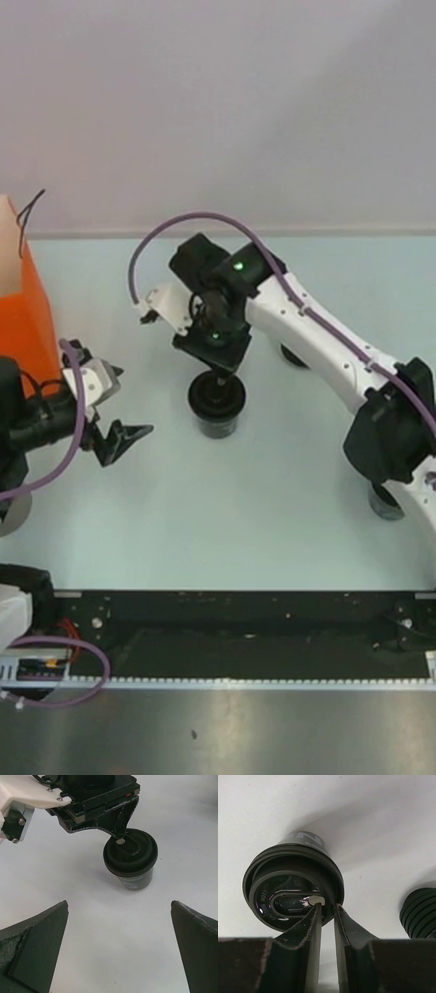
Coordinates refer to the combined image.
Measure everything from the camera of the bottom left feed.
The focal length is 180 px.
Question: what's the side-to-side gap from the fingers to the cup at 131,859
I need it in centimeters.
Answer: 1.8 cm to the right, roughly.

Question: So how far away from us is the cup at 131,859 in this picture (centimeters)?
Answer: It's roughly 27.1 cm from the lens.

